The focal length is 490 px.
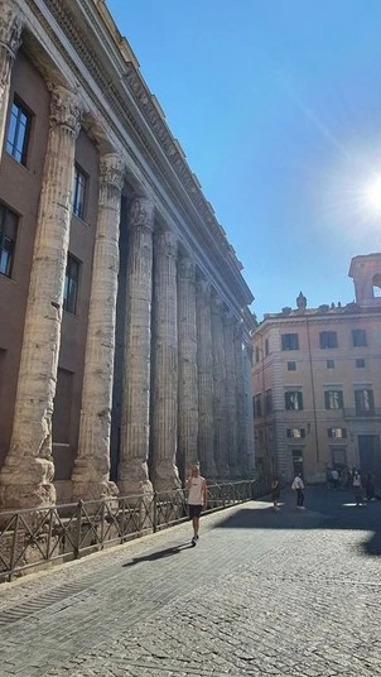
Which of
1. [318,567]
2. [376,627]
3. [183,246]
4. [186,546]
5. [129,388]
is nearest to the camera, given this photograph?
[376,627]

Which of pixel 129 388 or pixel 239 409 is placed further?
pixel 239 409

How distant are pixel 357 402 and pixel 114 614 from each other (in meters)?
39.2

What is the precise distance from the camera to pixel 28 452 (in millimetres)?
11499

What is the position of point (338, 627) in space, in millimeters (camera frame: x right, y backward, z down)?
(1590, -5315, 3093)

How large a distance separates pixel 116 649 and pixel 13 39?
13465 millimetres

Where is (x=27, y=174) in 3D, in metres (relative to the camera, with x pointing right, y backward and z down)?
(-4.55, -13.42, -4.55)

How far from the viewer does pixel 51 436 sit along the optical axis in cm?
1280

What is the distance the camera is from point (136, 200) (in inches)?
793

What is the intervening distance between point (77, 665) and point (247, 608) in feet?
8.17

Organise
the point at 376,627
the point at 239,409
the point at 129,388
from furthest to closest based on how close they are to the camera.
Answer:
the point at 239,409 > the point at 129,388 > the point at 376,627

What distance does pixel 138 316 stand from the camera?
1853 centimetres

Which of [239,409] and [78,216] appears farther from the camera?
[239,409]

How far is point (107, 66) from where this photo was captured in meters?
16.6

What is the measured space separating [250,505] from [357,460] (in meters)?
20.0

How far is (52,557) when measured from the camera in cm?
896

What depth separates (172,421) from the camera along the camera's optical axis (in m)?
20.4

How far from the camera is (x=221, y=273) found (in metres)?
32.0

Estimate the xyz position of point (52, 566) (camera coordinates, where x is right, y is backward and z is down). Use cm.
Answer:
(-265, -938, 435)

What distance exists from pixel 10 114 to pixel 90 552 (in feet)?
37.8

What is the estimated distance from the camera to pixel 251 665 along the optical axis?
429 cm

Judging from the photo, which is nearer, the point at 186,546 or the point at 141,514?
the point at 186,546

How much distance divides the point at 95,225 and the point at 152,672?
14792 millimetres
